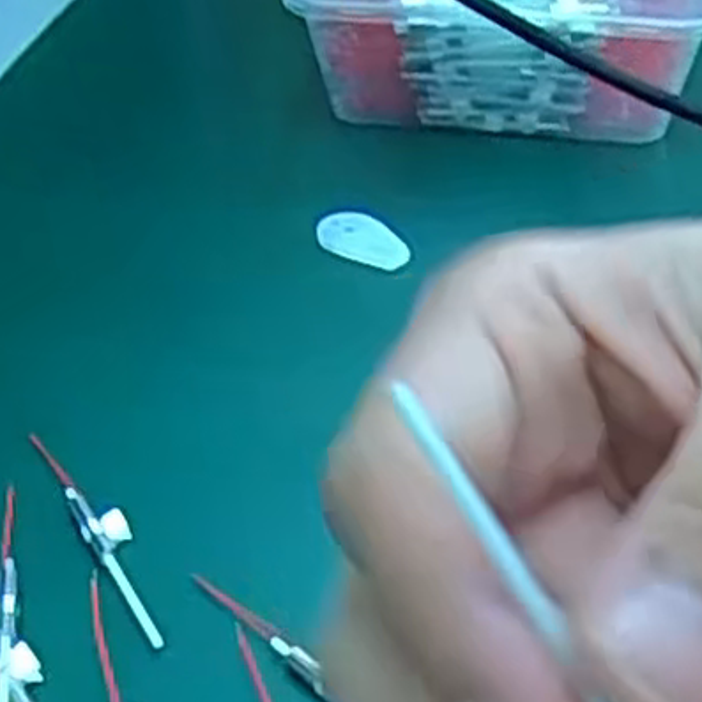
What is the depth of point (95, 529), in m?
0.31
